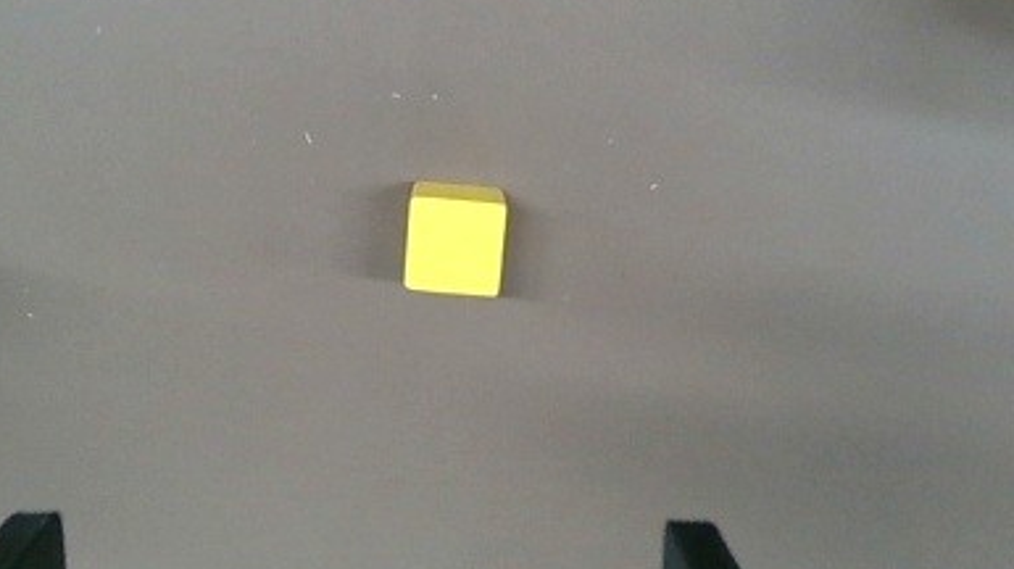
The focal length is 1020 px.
- the block at (459,241) span across: 5 centimeters.
- the block at (459,241) distance to camera: 53 centimeters.
